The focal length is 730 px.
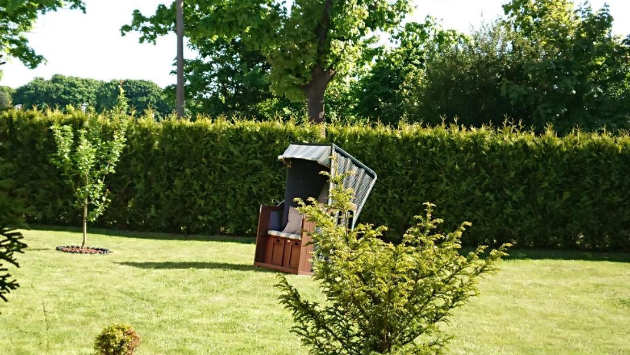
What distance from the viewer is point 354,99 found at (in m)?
37.0

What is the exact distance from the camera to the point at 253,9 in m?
22.4

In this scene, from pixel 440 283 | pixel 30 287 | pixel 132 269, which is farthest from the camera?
pixel 132 269

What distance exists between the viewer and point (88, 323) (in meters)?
7.29

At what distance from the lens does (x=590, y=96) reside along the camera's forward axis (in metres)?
20.6

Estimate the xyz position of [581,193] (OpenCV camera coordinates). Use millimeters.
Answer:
(5511, 335, 15026)

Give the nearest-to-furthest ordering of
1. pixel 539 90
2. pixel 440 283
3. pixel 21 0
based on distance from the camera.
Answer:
pixel 440 283 → pixel 539 90 → pixel 21 0

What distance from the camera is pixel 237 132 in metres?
15.7

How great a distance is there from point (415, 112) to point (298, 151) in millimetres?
12680

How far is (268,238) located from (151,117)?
18.9 feet

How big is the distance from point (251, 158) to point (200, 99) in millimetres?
18972

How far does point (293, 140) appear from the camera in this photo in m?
15.5

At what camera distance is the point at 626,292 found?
33.8 ft

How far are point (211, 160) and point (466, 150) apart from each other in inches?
214

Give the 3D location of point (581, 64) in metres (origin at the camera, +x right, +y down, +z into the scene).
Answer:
(7.52, -3.19, 20.52)

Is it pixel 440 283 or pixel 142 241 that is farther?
pixel 142 241

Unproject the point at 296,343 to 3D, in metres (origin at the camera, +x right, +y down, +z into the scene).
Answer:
(-0.18, 1.57, 6.87)

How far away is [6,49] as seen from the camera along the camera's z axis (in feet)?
107

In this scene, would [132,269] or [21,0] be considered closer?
[132,269]

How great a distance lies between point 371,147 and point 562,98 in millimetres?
7767

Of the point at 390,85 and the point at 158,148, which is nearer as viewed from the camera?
the point at 158,148

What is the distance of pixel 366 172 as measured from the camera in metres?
11.5

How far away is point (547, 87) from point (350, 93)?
57.8ft
